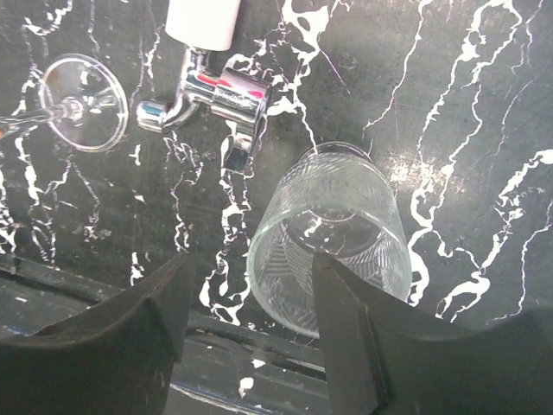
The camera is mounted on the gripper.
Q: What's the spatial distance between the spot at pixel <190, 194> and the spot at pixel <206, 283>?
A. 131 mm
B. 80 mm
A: B. 80 mm
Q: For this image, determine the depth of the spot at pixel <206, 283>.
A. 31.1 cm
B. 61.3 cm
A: A. 31.1 cm
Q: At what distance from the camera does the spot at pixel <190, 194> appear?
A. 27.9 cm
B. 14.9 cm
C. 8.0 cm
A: A. 27.9 cm
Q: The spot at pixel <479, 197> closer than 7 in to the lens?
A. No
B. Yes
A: A. No
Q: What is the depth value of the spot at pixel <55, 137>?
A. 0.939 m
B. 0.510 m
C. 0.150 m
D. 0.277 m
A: D. 0.277 m
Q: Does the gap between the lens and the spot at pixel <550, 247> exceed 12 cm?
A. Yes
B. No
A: A. Yes
